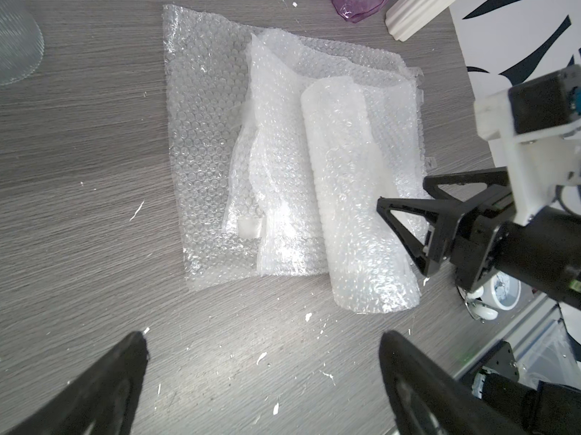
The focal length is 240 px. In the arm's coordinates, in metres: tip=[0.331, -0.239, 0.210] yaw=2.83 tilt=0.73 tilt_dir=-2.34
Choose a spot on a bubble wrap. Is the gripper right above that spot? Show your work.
Bubble wrap: at (372, 277)
Where the gripper would land: (197, 288)
Offset right in the image: about 0.185 m
Offset up in the image: about 0.008 m
Image right, in the arm's axes = (cos(yaw), sin(yaw)) = (cos(2.83), sin(2.83)) = (-0.952, 0.307)
Image up, in the arm's axes = (-sin(yaw), cos(yaw)) = (-0.307, -0.952)
Move = offset right * image right + offset up * image up = 0.185 * (-0.952, 0.307) + 0.008 * (-0.307, -0.952) = (-0.179, 0.049) m
Target = tip + move = (0.331, -0.239) + (-0.179, 0.049) = (0.152, -0.190) m
Length of the move = sqrt((-0.179)^2 + 0.049^2) = 0.186 m
Lined up (within 0.02 m)? 0.186 >= 0.02, so no
